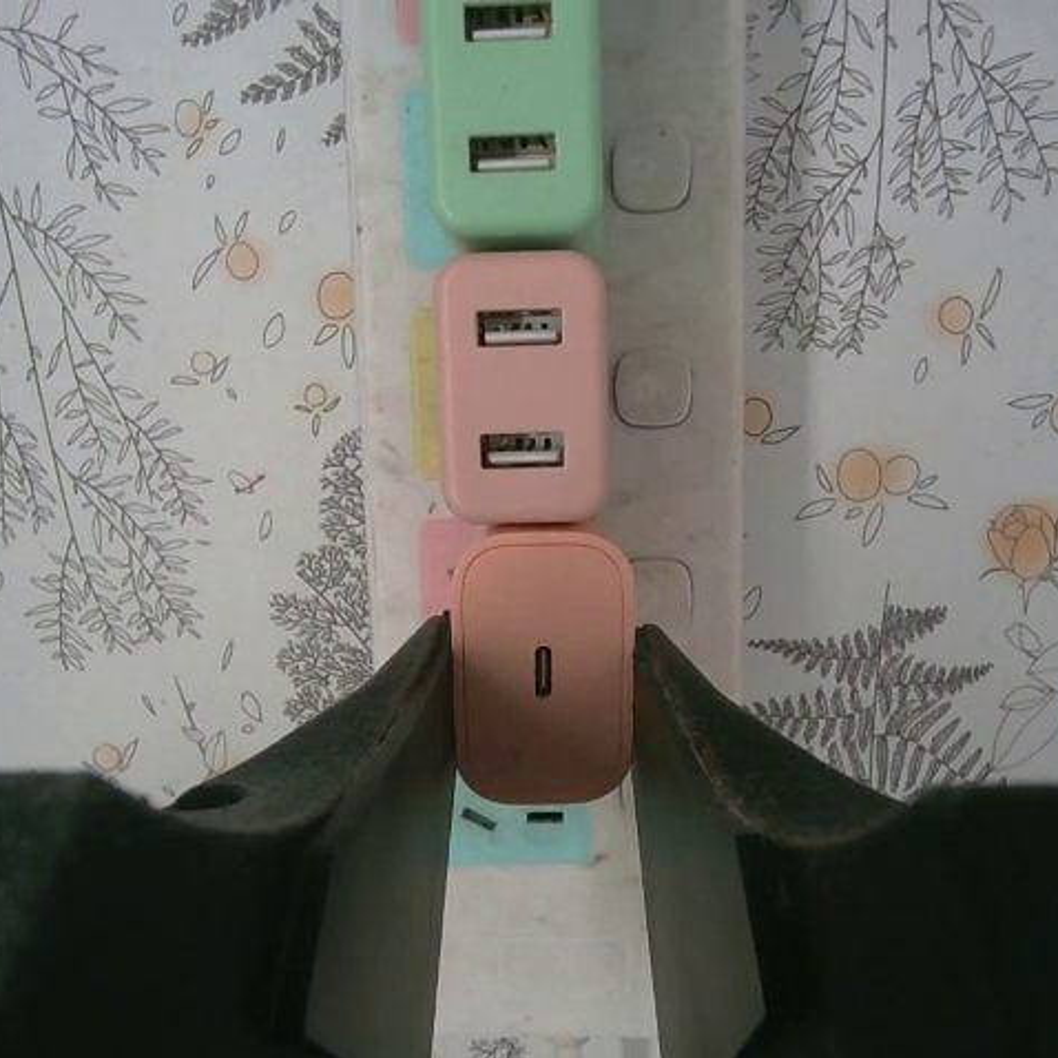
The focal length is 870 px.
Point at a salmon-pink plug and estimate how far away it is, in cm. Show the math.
Location: (543, 731)
Endpoints: (543, 530), (543, 802)
Apparent size = 802 − 530 = 272 px
True size ≈ 4.3 cm
Distance from the camera = focal length × true size ÷ apparent size = 870 × 4.3 ÷ 272 = 13.8 cm
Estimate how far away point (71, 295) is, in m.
0.211
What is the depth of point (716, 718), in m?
0.098
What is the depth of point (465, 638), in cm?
13.1
